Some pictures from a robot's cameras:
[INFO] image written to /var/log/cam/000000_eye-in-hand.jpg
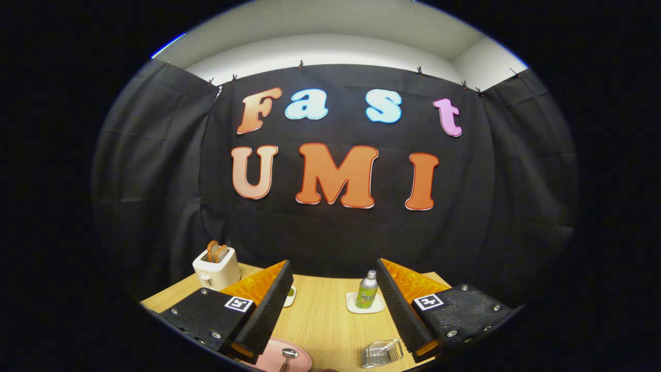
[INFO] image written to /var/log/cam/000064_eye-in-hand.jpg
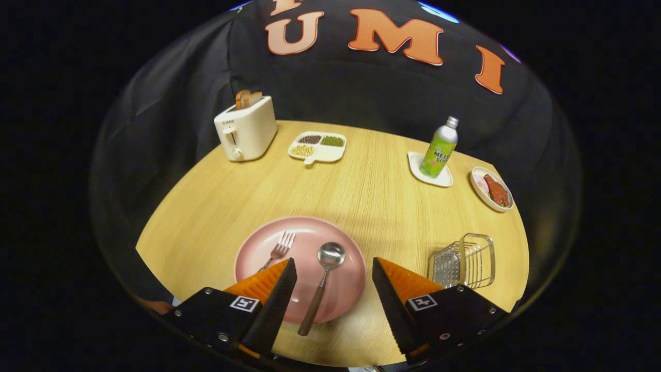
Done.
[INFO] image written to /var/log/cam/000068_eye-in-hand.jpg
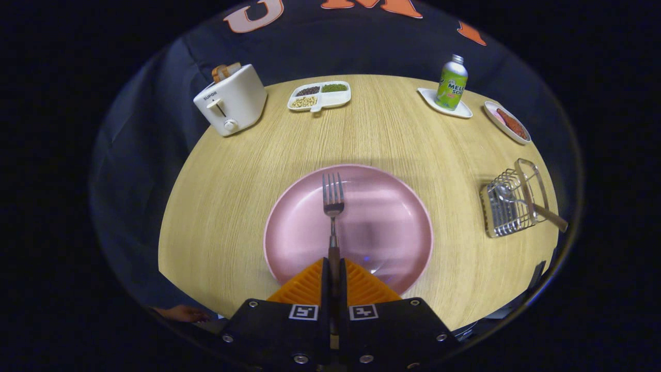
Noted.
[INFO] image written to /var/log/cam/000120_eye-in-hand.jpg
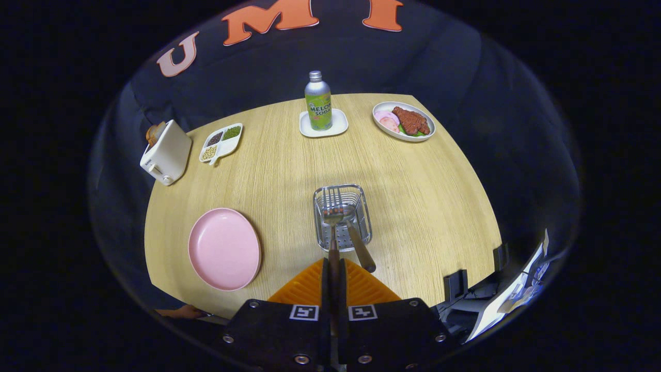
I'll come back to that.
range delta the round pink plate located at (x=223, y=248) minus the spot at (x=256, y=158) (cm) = -12
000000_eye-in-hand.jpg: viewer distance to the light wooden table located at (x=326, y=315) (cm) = 41
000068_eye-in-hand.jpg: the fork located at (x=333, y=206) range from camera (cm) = 20
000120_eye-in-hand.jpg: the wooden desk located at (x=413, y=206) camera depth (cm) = 32
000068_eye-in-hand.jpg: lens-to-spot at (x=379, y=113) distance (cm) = 32
